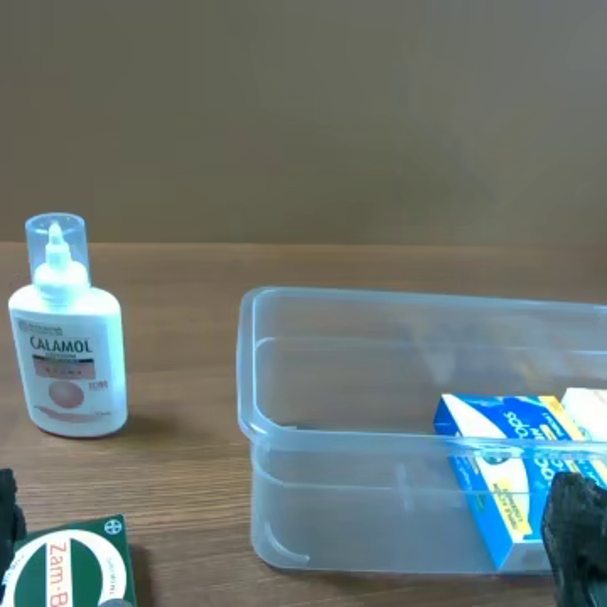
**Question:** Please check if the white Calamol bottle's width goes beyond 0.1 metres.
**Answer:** no

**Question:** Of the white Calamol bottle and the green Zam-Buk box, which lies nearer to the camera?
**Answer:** green Zam-Buk box

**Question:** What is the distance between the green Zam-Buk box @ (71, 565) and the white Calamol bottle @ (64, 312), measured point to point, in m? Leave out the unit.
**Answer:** 0.126

